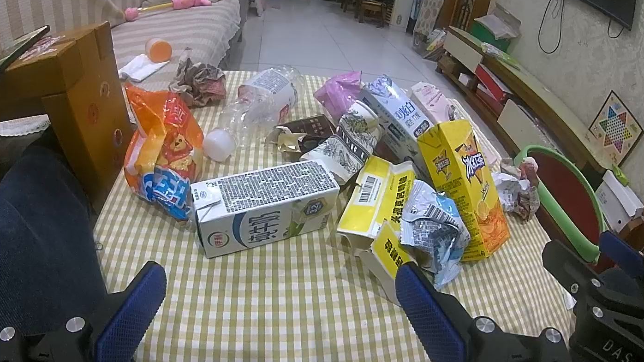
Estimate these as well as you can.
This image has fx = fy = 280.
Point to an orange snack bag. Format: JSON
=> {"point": [163, 152]}
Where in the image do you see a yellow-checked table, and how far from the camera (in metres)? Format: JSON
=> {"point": [281, 313], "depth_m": 0.19}
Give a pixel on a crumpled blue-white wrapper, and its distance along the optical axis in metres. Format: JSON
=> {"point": [433, 231], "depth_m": 0.19}
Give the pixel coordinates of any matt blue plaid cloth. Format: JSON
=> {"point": null}
